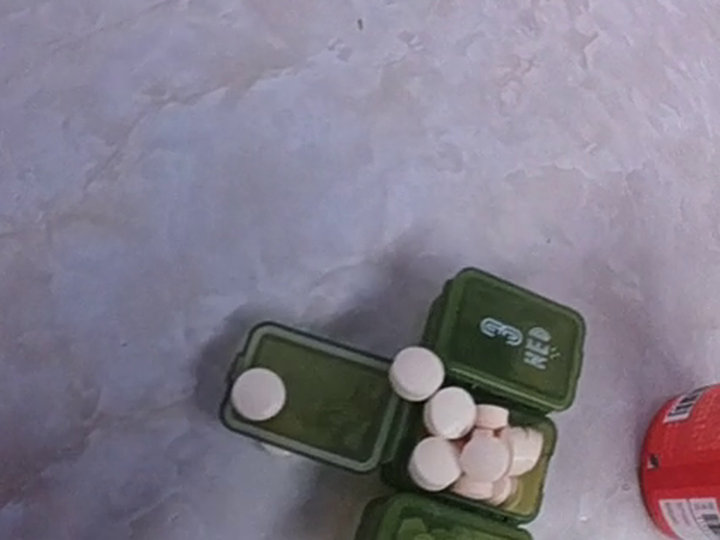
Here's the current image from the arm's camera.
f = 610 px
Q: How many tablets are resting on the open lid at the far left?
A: One tablet.
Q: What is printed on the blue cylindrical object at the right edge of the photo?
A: The cylindrical object at the right edge is red rather than blue, and the print on it is not clearly legible.
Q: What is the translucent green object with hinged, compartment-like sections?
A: It is a pill organizer.
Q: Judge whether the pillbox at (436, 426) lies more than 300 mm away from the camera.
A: No.
